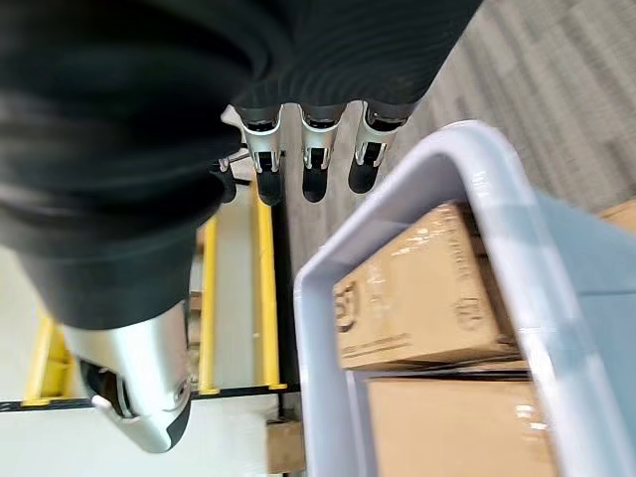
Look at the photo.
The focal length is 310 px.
**From this vantage point, how far off is the surface at (358, 352) in centimeters? Tell me briefly.**
The scene depth at the surface at (358, 352) is 42.5 cm.

**I need to know: is the surface at (479, 417) over 50 cm from the camera?**
No.

**Out of the surface at (552, 109) and the surface at (358, 80), which one is the farther away? Answer in a sentence.**
Comparing the surface at (358, 80) and the surface at (552, 109), the more distant object is the surface at (552, 109).

**I'd like the distance from the camera to the surface at (439, 89). Measure in centimeters. Use a full sentence.**
The distance between the camera and the surface at (439, 89) comes out to 84.2 cm.

**Straight-line distance, the surface at (358, 352) to the surface at (358, 80) in centimeters? Answer in a sentence.**
Taking depth into account, the surface at (358, 352) and the surface at (358, 80) are 39.6 cm apart.

**In three-dimensional space, how far apart are the surface at (439, 89) and the surface at (331, 58) in centimeters? Answer in a sentence.**
The actual distance between the surface at (439, 89) and the surface at (331, 58) is close to 94.3 cm.

